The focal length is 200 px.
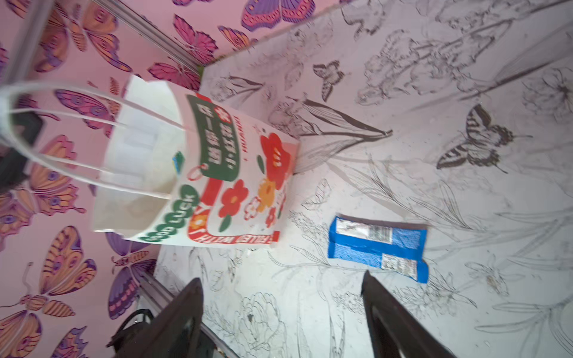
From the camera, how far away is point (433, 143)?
28.8 centimetres

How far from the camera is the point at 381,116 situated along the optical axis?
33.8 centimetres

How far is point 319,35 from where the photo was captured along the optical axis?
17.96 inches

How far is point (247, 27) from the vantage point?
590 millimetres

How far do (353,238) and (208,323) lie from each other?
0.399 meters

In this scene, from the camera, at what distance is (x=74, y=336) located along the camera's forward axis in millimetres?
567

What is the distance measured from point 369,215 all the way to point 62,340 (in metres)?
0.851

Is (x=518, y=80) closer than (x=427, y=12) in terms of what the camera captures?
Yes

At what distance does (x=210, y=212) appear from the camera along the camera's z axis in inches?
8.69

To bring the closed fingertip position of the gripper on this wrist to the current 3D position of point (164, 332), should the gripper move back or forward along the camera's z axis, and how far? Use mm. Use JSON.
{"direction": "back", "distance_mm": 29}

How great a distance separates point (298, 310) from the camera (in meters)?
0.350

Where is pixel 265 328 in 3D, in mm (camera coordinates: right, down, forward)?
(-29, 271, 380)

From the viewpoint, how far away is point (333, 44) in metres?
0.429

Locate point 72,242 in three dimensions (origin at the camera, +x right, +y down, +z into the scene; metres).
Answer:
(-0.571, 0.174, 0.553)

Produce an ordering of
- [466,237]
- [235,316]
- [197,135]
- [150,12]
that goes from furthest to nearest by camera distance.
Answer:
[150,12]
[235,316]
[466,237]
[197,135]

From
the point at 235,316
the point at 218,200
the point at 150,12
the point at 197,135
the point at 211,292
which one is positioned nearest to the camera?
the point at 197,135

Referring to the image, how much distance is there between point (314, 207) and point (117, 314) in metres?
0.737

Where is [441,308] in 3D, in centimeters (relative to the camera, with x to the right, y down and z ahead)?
(19.7, 15.4, 24.7)

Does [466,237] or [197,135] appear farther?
[466,237]

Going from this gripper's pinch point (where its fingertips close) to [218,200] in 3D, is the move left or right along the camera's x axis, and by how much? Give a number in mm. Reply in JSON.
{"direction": "left", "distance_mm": 68}

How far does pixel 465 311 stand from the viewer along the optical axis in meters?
0.235

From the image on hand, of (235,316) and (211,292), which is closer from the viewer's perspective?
(235,316)

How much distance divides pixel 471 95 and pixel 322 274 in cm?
32.8

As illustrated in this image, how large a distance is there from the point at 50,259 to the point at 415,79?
2.969ft

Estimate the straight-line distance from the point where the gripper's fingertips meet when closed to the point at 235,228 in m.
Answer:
0.183

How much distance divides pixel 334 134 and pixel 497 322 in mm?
305

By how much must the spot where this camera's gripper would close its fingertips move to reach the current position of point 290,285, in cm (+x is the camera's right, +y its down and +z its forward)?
(1.8, 13.9, 27.4)
